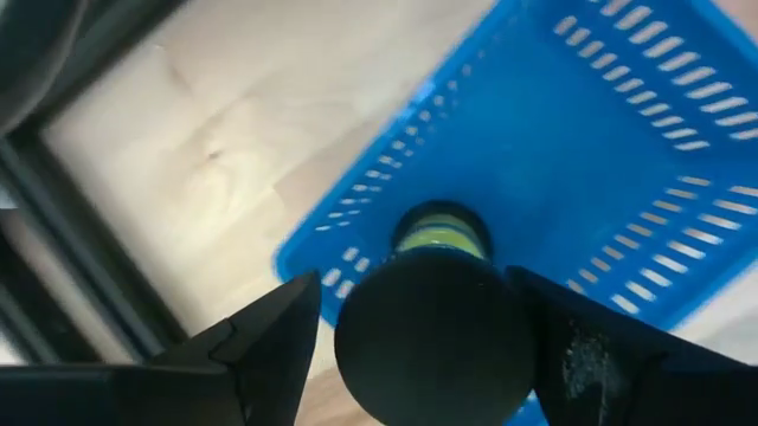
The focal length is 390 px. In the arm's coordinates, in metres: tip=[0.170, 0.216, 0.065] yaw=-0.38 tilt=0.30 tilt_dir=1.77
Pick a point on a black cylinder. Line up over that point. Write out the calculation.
Black cylinder: pixel (432, 329)
Where the gripper would land: (417, 283)
Error right in the image ~ 0.006 m
Error up in the image ~ -0.001 m
Image right, in the arm's axes = (cos(yaw), sin(yaw)) = (cos(-0.38), sin(-0.38)) = (0.929, -0.371)
Image up, in the arm's axes = (-sin(yaw), cos(yaw)) = (0.371, 0.929)
Move = error right * image right + error up * image up = 0.006 * (0.929, -0.371) + (-0.001) * (0.371, 0.929) = (0.005, -0.003) m
Goal = tip + move = (0.170, 0.216) + (0.005, -0.003) = (0.175, 0.213) m
Distance to move = sqrt(0.005**2 + (-0.003)**2) = 0.006 m
Lined up before moving (within 0.02 m)? 0.006 < 0.02, so yes
